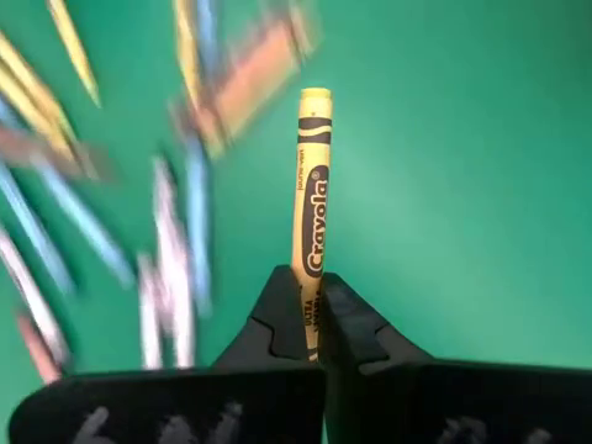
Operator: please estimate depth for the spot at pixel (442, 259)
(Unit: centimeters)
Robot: Depth: 20.6 cm.
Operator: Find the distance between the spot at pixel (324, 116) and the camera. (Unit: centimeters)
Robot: Estimated at 10.3 cm.
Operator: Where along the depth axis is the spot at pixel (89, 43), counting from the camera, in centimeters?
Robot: Roughly 24.4 cm from the viewpoint.
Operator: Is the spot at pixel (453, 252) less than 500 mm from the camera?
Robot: Yes
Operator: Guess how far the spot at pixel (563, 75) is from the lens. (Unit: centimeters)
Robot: 21.5 cm, roughly.
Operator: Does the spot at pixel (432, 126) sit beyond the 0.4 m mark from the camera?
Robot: No
